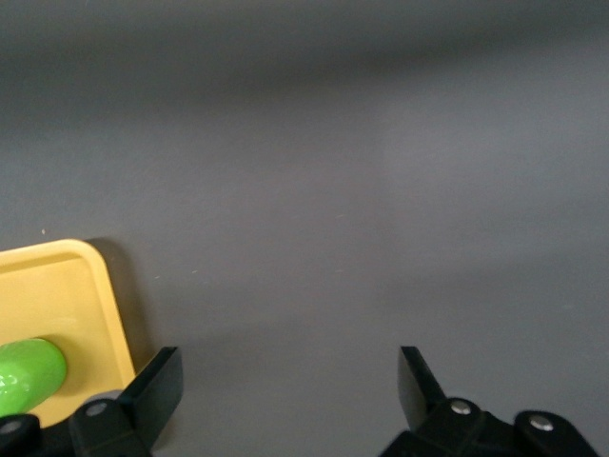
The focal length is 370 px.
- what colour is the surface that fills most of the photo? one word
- grey
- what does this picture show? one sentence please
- a yellow tray with a shiny green object in it sits at the left on a plain grey surface, with two black gripper fingers reaching in from the bottom.
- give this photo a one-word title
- tray
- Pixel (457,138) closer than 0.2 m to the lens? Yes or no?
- no
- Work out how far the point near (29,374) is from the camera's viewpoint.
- The depth of the point near (29,374) is 0.363 m.
